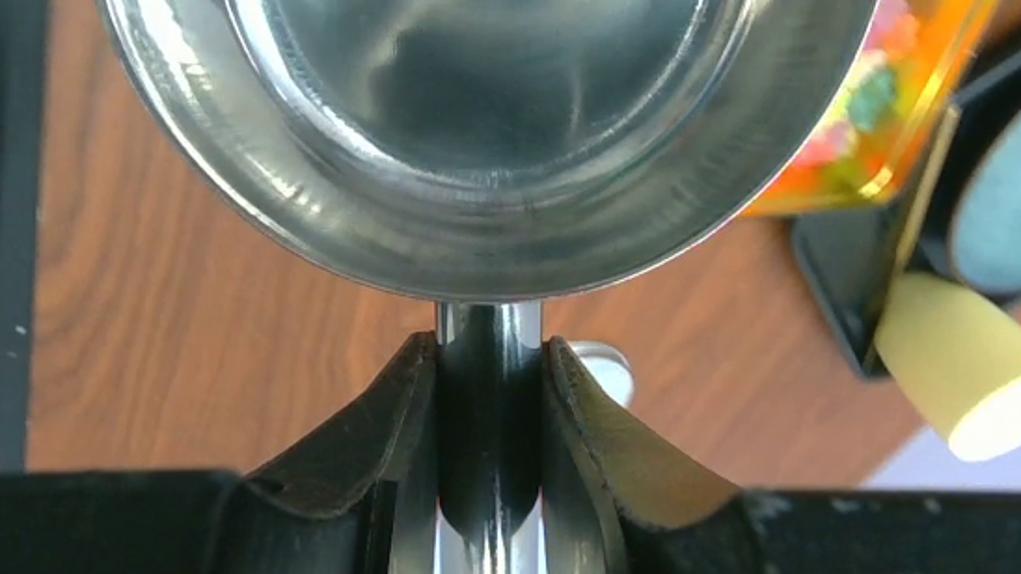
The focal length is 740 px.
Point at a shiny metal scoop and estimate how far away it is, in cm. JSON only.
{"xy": [492, 49], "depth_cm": 11.9}
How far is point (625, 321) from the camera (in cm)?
44.3
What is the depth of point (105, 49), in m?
0.26
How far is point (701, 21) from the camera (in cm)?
12.1
